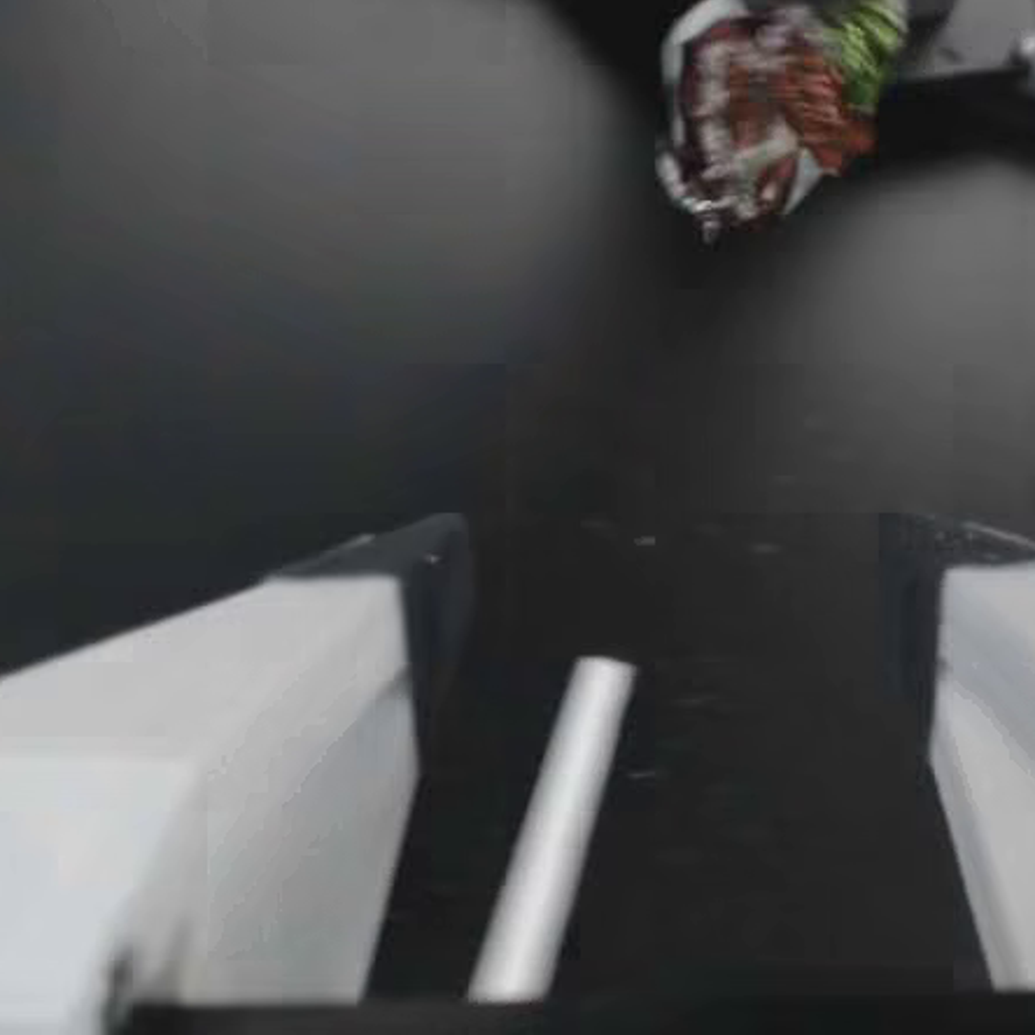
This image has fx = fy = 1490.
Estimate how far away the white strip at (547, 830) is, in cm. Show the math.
Real span ≈ 1.5 cm
Edge pixels: (522, 823), (589, 843)
Span in the image = sqrt((589 - 522)^2 + (843 - 823)^2) = 70 px
Depth = focal length * real span / span in the image = 1490 * 1.5 / 70 = 31.9 cm
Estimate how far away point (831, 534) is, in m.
0.419
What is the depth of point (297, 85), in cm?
50.0
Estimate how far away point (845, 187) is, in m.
0.548
